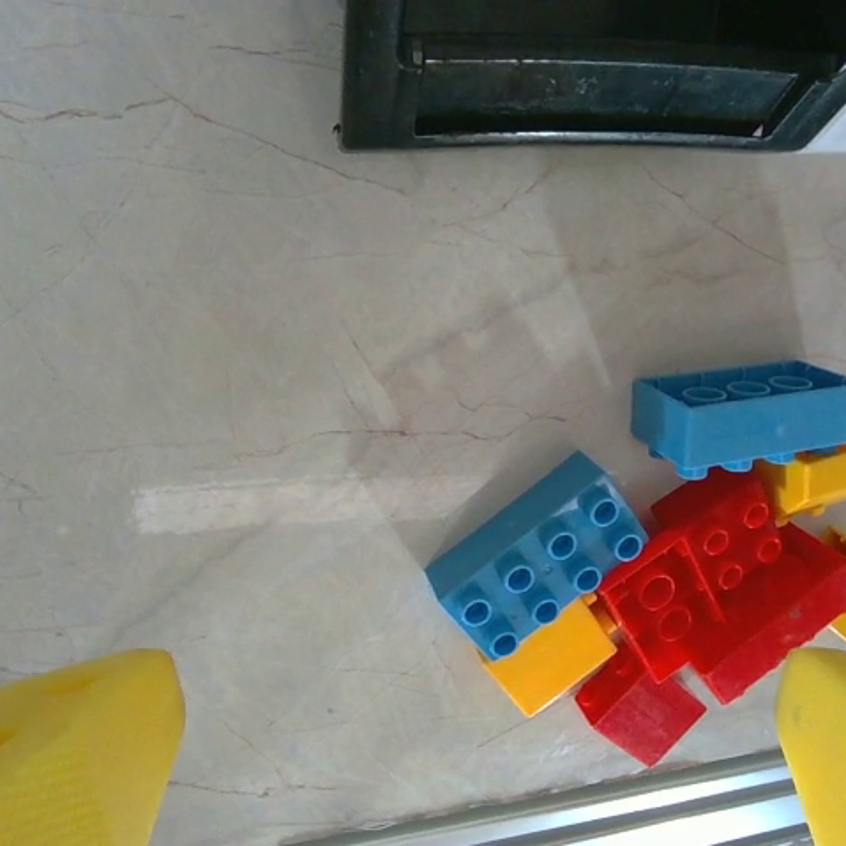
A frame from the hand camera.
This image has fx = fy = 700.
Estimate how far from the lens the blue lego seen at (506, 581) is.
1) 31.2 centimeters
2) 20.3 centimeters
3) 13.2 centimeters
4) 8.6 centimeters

2

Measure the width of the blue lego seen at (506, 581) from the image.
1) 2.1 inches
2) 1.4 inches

2

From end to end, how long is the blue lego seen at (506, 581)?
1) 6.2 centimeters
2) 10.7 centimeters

1

